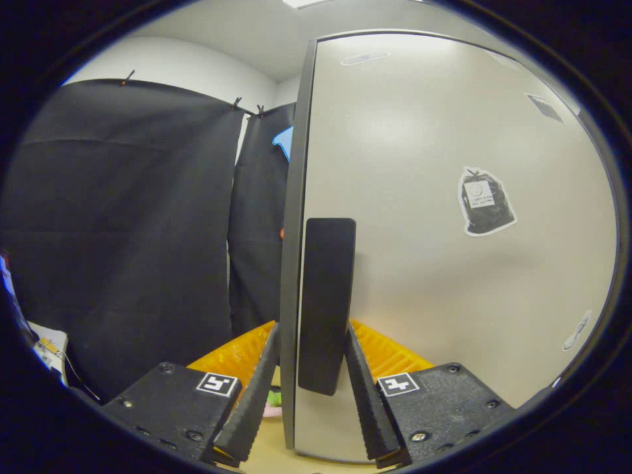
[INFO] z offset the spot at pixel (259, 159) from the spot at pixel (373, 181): 711 millimeters
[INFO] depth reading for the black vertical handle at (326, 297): 121 millimeters
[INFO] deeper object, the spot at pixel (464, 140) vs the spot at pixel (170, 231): the spot at pixel (170, 231)
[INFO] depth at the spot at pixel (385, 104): 148 millimeters
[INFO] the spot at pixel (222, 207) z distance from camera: 816 millimeters
